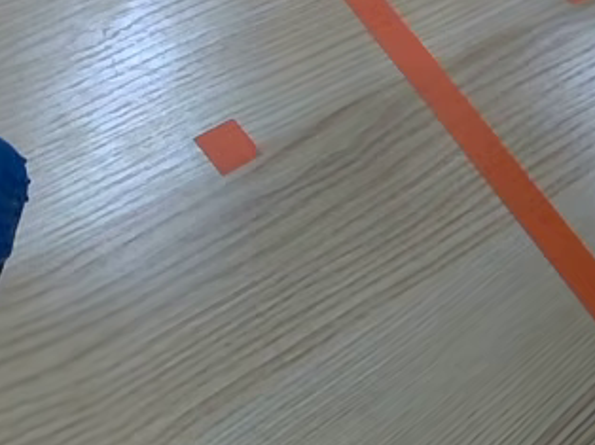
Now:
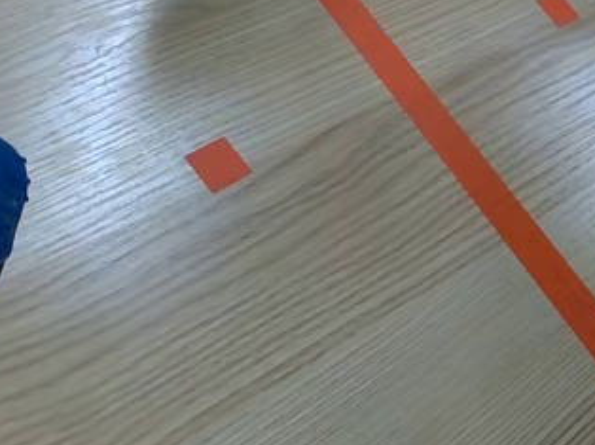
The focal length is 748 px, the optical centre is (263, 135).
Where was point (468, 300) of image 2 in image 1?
[481, 280]
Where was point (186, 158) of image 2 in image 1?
[195, 140]
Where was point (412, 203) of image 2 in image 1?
[423, 183]
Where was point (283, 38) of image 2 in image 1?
[291, 18]
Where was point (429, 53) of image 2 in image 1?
[440, 32]
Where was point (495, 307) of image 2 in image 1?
[508, 287]
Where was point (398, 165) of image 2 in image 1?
[409, 145]
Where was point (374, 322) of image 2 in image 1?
[386, 303]
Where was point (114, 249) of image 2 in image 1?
[124, 232]
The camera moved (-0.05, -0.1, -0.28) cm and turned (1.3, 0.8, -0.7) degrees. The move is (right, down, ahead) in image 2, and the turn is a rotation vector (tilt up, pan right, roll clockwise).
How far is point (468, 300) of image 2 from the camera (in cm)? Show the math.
Same point in image 1: (481, 280)
Lens distortion: small
With the camera's turn undone = (481, 280) rotated by (-1.3, -0.8, 0.7) degrees = (469, 300)
Parallax in x = 469 − 468 = 1 px, too small to triangulate
Estimated depth ≈ 29.8 cm
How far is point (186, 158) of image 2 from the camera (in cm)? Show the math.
Same point in image 1: (195, 140)
Lens distortion: small
With the camera's turn undone = (195, 140) rotated by (-1.3, -0.8, 0.7) degrees = (184, 156)
Parallax in x = 184 − 186 = -2 px, too small to triangulate
Estimated depth ≈ 30.1 cm
